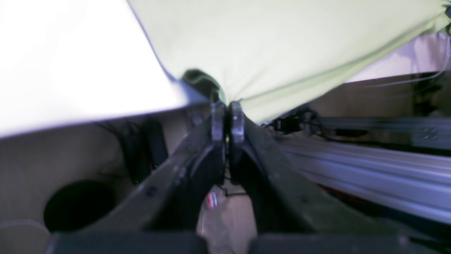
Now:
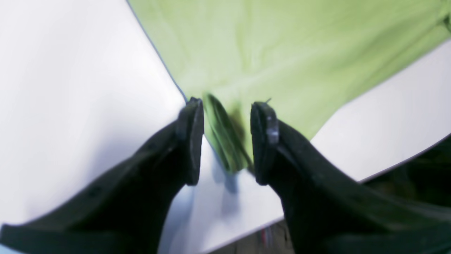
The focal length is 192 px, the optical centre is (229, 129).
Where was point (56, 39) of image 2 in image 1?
out of view
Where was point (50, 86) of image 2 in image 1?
out of view
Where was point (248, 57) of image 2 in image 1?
out of view
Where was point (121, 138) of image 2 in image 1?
out of view
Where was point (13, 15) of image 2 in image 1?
out of view
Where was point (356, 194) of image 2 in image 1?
on the gripper
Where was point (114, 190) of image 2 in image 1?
on the gripper
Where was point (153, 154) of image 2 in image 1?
on the gripper
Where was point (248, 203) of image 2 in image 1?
[167, 81]
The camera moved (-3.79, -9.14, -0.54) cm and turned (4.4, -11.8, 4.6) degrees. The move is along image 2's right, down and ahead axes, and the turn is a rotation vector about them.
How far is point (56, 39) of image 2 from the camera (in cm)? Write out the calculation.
Same point in image 1: out of view, so can't triangulate
Depth by eye ≈ 13.6 cm
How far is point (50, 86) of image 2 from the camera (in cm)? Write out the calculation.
Same point in image 1: out of view, so can't triangulate
Depth by eye ≈ 13.5 cm
